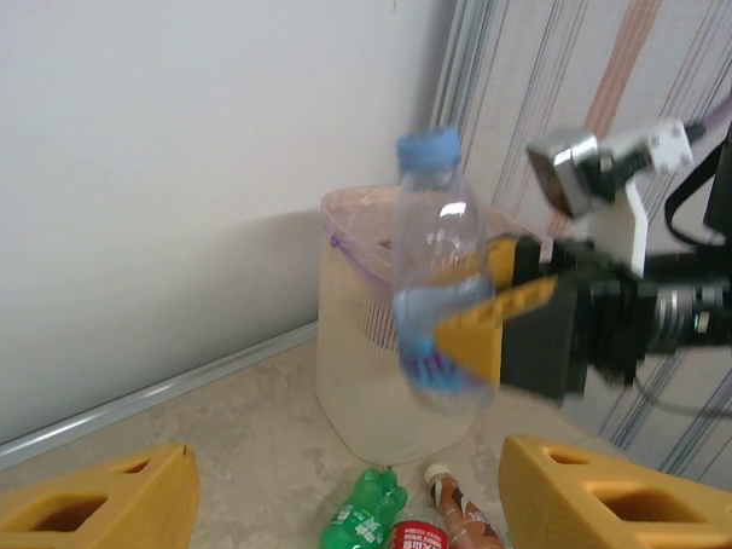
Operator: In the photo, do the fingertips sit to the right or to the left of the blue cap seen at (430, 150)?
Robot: left
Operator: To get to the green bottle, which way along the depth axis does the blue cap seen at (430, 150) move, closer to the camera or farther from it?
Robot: farther
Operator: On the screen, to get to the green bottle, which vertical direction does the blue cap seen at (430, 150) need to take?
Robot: down
